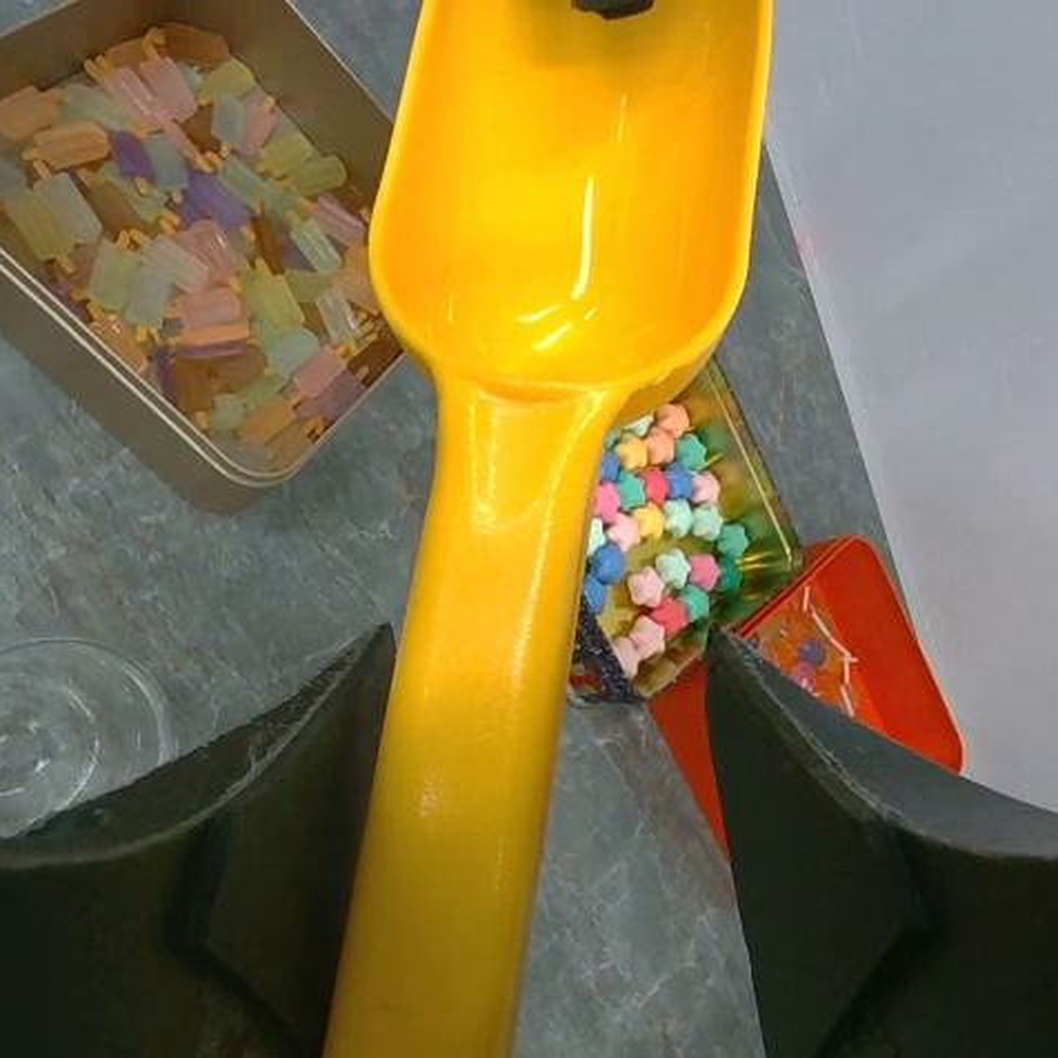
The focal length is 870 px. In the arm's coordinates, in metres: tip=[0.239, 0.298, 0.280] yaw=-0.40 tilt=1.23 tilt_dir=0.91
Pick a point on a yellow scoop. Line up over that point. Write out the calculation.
Yellow scoop: pixel (559, 245)
Spot straight below the gripper: (173, 734)
Error right in the image ≈ -0.009 m (measured parallel to the ground, though from here the point appears right of the landing spot)
Error up in the image ≈ 0.069 m
Image right, in the arm's axes = (cos(yaw), sin(yaw)) = (cos(-0.40), sin(-0.40)) = (0.921, -0.389)
Image up, in the arm's axes = (-sin(yaw), cos(yaw)) = (0.389, 0.921)
Move = error right × image right + error up × image up = -0.009 × (0.921, -0.389) + 0.069 × (0.389, 0.921) = (0.019, 0.067) m
Target = tip + move = (0.239, 0.298) + (0.019, 0.067) = (0.258, 0.365) m
Length of the move = √(0.019² + 0.067²) = 0.070 m
Lined up before moving (within 0.02 m)? 0.070 ≥ 0.02, so no
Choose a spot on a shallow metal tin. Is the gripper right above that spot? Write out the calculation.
Shallow metal tin: pixel (41, 54)
Spot straight below the gripper: (173, 734)
Error right in the image ≈ -0.089 m
Error up in the image ≈ 0.261 m
Image right, in the arm's axes = (cos(yaw), sin(yaw)) = (cos(-0.40), sin(-0.40)) = (0.921, -0.389)
Image up, in the arm's axes = (-sin(yaw), cos(yaw)) = (0.389, 0.921)
Move = error right × image right + error up × image up = -0.089 × (0.921, -0.389) + 0.261 × (0.389, 0.921) = (0.020, 0.275) m
Target = tip + move = (0.239, 0.298) + (0.020, 0.275) = (0.259, 0.573) m
Length of the move = √(0.020² + 0.275²) = 0.276 m
Lined up (within 0.02 m)? 0.276 ≥ 0.02, so no
